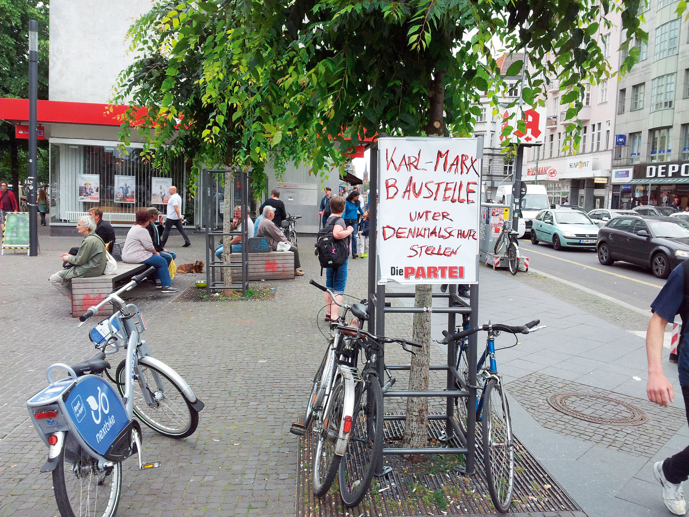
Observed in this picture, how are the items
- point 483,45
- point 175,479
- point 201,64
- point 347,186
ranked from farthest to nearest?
1. point 347,186
2. point 201,64
3. point 175,479
4. point 483,45

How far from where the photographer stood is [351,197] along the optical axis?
14.0 meters

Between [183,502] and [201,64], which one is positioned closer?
[183,502]

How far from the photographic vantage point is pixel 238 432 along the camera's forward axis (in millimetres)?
4379

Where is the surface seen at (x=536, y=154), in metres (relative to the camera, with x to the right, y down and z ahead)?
(18.72, -10.13, 54.56)

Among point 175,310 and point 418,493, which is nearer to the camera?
point 418,493

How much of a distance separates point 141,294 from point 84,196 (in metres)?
11.8

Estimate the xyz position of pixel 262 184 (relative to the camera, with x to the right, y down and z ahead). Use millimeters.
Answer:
(-1425, -1279, 9711)

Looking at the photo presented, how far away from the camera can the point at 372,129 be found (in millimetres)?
3762

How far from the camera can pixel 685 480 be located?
3.40m

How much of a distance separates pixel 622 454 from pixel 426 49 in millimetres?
3208

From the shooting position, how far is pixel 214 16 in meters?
3.67

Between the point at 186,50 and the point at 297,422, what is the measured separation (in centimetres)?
298

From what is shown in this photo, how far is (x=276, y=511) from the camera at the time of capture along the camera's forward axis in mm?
3277

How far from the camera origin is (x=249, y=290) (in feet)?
33.1

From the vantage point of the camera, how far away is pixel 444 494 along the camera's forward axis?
3.47 metres

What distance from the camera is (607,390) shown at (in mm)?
5480

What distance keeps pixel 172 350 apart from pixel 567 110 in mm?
4841

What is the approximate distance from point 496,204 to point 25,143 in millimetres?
33009

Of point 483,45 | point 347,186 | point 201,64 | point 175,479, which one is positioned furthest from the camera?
point 347,186

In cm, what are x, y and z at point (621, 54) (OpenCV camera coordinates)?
(1918, -1411, 3881)

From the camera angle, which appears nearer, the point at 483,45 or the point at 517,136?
the point at 483,45

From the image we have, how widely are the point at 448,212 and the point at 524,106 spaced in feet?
32.2
